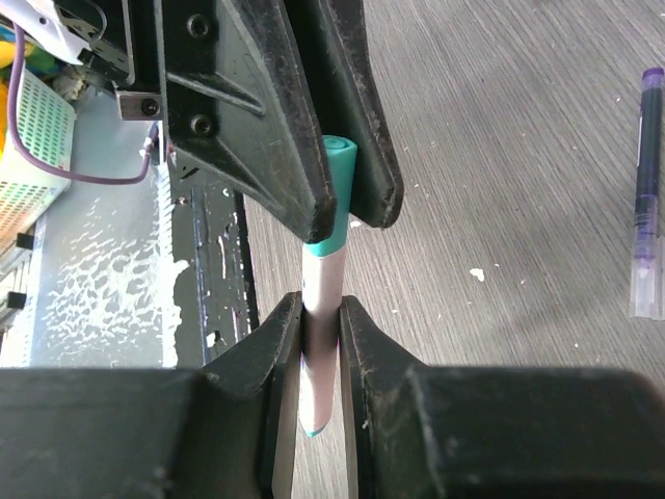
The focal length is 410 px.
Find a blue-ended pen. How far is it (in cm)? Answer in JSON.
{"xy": [324, 259], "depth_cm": 11.5}
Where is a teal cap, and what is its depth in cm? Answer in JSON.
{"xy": [340, 150], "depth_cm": 10.3}
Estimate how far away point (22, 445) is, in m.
0.030
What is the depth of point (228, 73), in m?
0.122
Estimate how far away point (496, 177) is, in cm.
27.2
